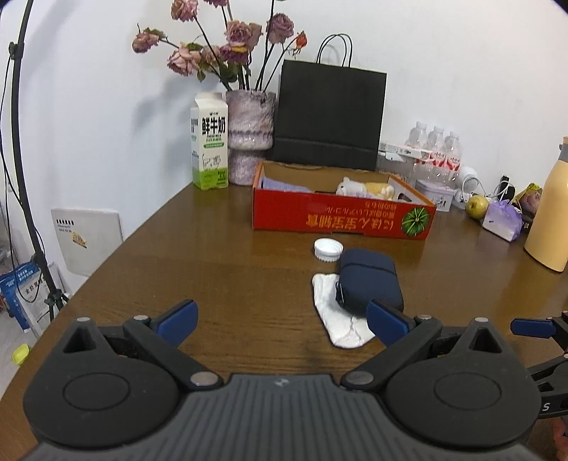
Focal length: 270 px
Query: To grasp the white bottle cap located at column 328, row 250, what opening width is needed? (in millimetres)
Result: About 40 mm
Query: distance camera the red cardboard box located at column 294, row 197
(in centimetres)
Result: About 40.6 cm
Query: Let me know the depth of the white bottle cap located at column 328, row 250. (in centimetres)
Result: About 36.0 cm
